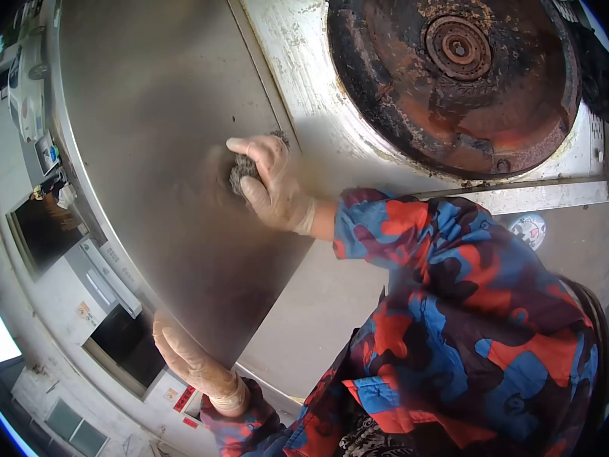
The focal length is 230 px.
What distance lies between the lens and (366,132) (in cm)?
35.9

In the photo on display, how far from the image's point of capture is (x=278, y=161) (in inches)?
10.13

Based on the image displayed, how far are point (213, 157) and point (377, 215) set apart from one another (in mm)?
215

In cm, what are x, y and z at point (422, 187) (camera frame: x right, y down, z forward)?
(20.9, -7.3, 36.9)

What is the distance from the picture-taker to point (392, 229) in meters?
0.27

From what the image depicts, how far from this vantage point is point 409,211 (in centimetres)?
26.9

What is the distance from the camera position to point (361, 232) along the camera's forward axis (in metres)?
0.29

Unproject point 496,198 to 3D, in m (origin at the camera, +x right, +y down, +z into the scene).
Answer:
(0.316, -0.049, 0.284)

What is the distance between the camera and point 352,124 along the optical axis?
36.1 cm

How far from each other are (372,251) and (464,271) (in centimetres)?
12.0

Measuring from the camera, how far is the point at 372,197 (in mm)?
312

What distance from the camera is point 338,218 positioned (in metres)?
0.29

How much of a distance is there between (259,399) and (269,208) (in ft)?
0.94

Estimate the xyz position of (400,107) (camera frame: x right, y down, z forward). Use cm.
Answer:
(12.4, -15.5, 25.2)

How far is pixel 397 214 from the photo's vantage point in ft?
0.90
